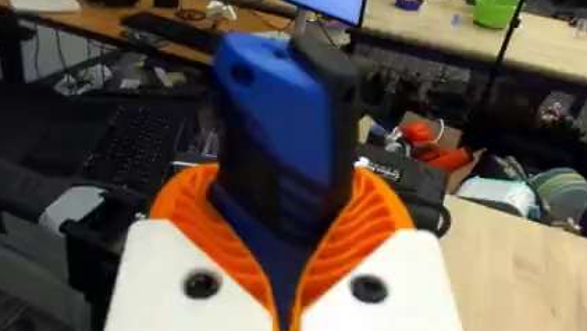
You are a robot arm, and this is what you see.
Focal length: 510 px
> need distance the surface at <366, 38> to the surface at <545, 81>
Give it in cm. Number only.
77
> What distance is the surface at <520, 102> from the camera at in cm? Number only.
239
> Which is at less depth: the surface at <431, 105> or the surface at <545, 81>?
surface at <545, 81>
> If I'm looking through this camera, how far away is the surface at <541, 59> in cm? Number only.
214
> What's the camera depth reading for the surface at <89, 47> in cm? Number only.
313
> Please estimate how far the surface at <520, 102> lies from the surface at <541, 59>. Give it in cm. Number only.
29
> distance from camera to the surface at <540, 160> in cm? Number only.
215
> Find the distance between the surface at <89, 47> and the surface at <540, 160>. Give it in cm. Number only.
261
